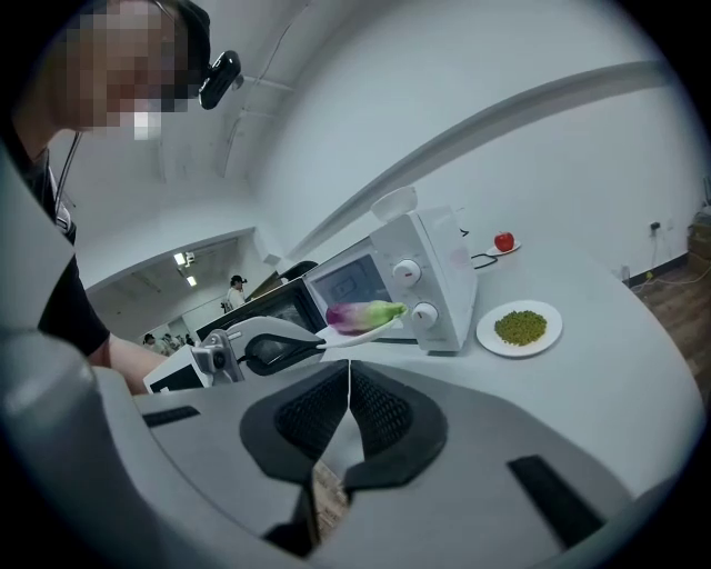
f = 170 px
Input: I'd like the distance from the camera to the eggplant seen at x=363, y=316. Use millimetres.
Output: roughly 183 millimetres
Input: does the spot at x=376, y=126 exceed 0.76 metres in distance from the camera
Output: yes
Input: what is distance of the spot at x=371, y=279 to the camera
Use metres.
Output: roughly 0.435 metres
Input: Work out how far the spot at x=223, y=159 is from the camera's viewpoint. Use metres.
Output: roughly 1.866 metres
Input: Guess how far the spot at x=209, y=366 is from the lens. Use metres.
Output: roughly 0.124 metres
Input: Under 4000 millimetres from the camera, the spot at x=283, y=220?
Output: yes
